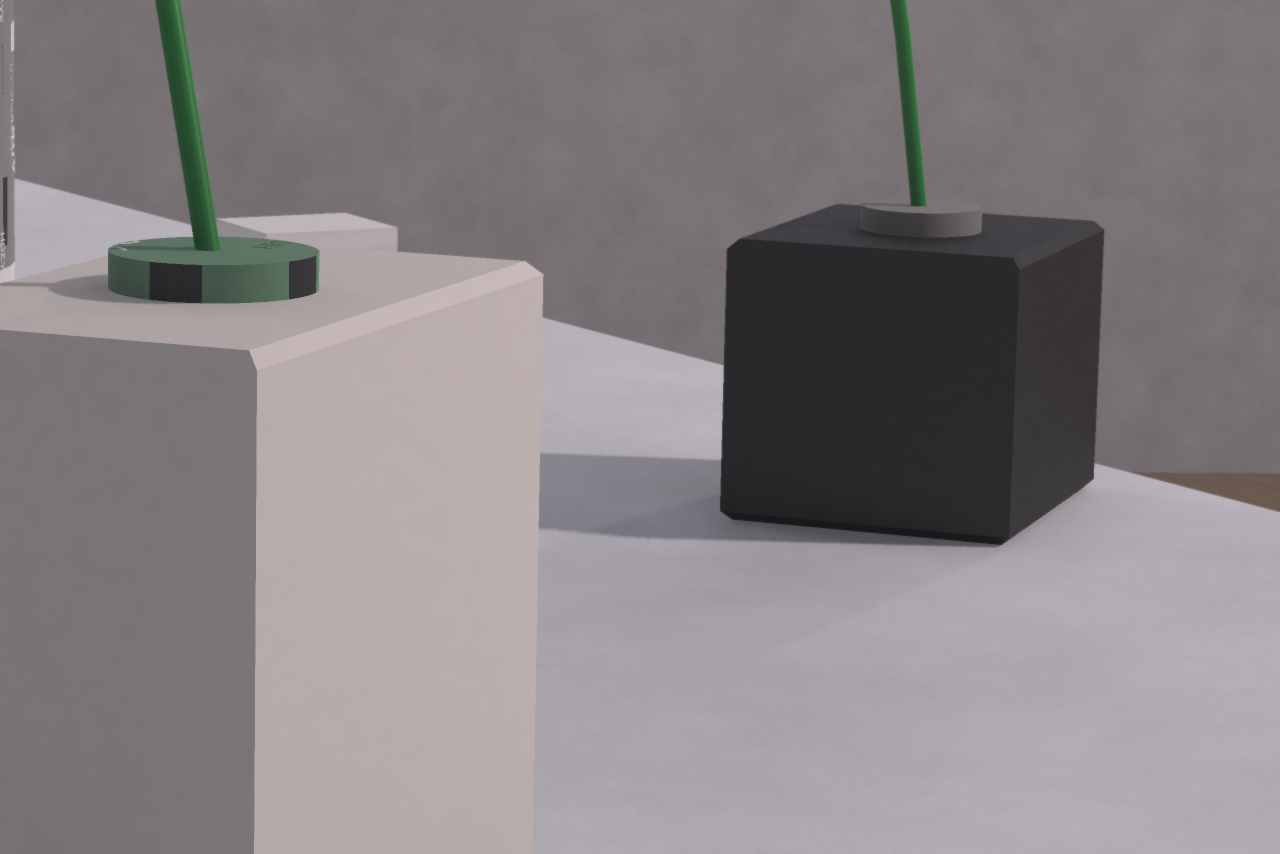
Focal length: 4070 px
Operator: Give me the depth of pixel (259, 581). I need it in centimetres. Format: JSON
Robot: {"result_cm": 49.2}
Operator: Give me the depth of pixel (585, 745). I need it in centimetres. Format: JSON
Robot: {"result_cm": 66.0}
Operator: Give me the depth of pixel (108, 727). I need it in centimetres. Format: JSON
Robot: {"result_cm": 50.2}
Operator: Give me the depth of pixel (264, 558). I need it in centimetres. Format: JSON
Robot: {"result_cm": 49.3}
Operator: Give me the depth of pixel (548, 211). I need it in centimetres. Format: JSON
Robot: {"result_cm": 448.1}
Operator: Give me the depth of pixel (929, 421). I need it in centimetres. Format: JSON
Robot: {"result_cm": 82.5}
